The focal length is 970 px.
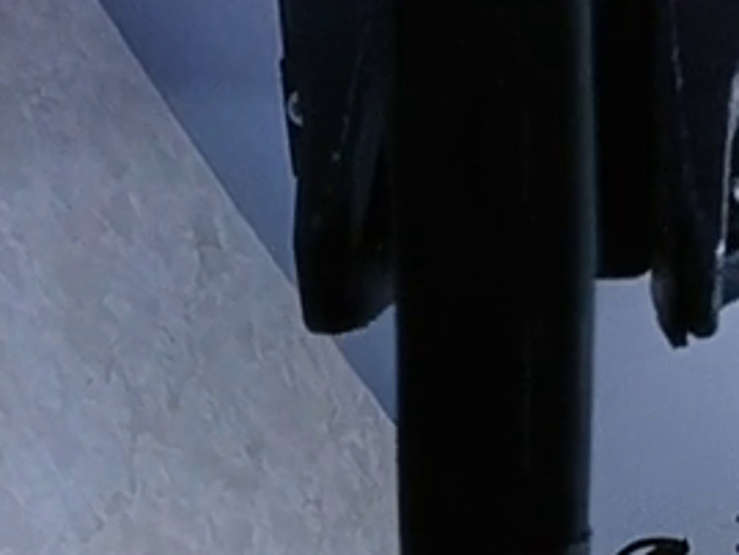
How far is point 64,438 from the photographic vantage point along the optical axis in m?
0.367

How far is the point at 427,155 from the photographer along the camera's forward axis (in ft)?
0.173

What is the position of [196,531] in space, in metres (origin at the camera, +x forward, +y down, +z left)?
(0.406, 0.109, 0.076)

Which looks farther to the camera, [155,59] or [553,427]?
[155,59]

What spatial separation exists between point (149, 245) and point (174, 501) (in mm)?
152

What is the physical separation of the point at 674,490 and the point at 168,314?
0.455 meters

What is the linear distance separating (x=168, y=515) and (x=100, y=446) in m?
0.042

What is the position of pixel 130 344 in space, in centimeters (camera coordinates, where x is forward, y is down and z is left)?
(44.2, 3.1, 11.1)

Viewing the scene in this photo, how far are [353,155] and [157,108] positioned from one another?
0.439 metres

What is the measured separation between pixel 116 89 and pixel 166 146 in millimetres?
47

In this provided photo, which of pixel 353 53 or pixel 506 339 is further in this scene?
pixel 353 53

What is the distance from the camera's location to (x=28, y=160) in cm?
44.4

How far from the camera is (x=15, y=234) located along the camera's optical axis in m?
0.406

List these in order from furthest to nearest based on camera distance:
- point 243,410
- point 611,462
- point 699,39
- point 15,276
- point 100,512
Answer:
1. point 611,462
2. point 243,410
3. point 15,276
4. point 100,512
5. point 699,39

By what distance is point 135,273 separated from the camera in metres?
0.480

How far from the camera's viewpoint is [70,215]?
1.480 feet

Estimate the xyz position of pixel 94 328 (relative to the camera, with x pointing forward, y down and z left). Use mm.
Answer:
(423, 23, 123)

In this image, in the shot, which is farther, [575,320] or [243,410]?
[243,410]

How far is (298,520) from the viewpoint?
1.581 feet

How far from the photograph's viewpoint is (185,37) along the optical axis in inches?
26.71

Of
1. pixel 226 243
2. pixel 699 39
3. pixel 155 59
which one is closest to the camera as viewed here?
pixel 699 39

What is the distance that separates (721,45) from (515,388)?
13.0cm

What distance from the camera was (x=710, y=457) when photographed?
726 mm
